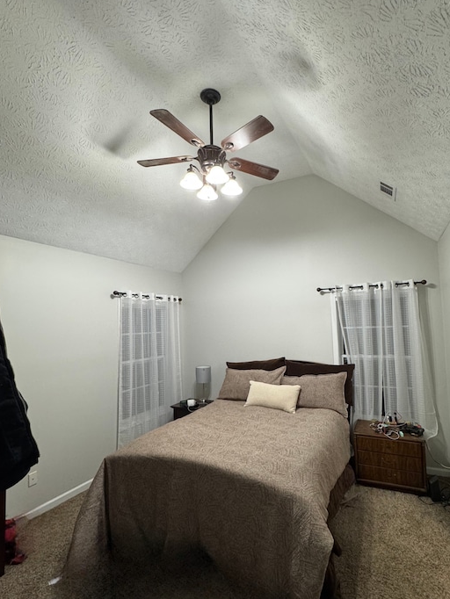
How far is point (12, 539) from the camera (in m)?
2.12
